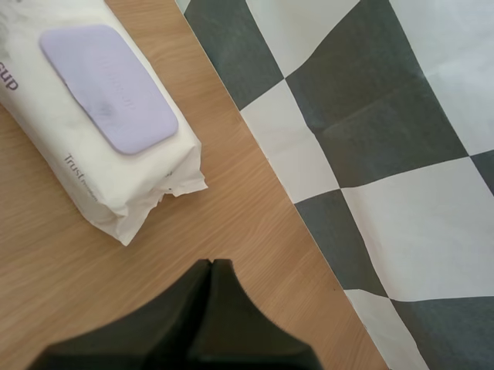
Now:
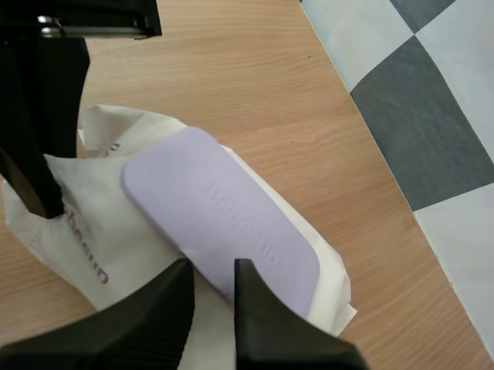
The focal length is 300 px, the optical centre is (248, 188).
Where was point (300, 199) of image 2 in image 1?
hidden
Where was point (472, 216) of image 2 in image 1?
[272, 108]
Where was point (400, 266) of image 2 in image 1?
[229, 149]
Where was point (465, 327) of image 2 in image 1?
[275, 185]
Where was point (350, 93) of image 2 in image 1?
[183, 14]
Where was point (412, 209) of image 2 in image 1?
[239, 109]
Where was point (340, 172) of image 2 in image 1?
[178, 81]
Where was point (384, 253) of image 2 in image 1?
[217, 141]
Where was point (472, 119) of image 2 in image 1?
[264, 34]
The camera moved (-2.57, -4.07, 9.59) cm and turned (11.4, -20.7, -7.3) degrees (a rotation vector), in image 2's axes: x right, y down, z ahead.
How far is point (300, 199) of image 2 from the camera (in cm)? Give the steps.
Match in image 1: hidden, so can't triangulate
Depth by eye ~ 27.0 cm
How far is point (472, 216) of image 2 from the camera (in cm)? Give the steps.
Match in image 1: (272, 108)
Lens distortion: small
Corrected for the turn = (272, 108) rotated by (-11.4, 20.7, 7.3) degrees = (394, 176)
Shift in x = 394 - 472 = -78 px
Pixels from centre = 394 - 248 = 146 px
Depth = (focal length * move right - pixels from centre * move ahead) / shift = (300 * (-2.57) - 146 * 9.59) / (-78) = (-771 - 1400.14) / (-78) = -2171.14 / (-78) = 27.8 cm
